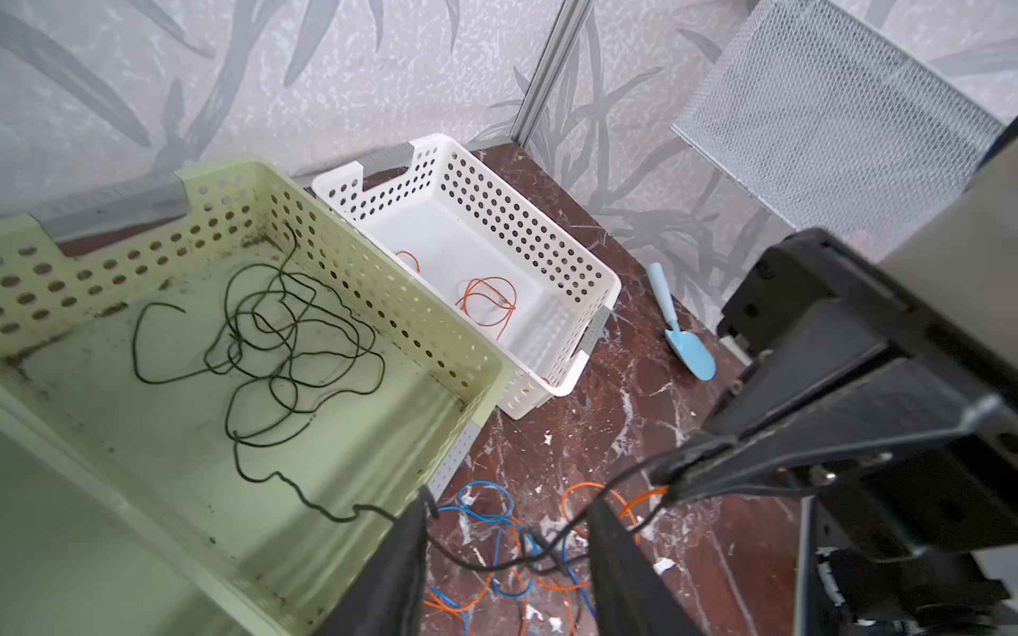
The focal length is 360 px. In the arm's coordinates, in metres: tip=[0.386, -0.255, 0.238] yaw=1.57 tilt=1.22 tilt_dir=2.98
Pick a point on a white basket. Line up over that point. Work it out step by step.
White basket: pixel (529, 220)
Spot straight below the gripper: (382, 597)
Gap right in the image ~ 0.093 m
Gap up in the image ~ 0.369 m
Image right, in the arm's axes = (cos(yaw), sin(yaw)) = (cos(1.57), sin(1.57)) = (0.001, 1.000)
Image up, in the arm's axes = (-sin(yaw), cos(yaw)) = (-1.000, 0.001)
Move = gap right * image right + gap up * image up = 0.093 * (0.001, 1.000) + 0.369 * (-1.000, 0.001) = (-0.369, 0.093) m
Goal = tip + move = (0.386, -0.255) + (-0.369, 0.093) = (0.017, -0.162) m
Distance to move = sqrt((-0.369)**2 + 0.093**2) = 0.381 m
Already lined up (within 0.02 m)? 0.381 >= 0.02, so no
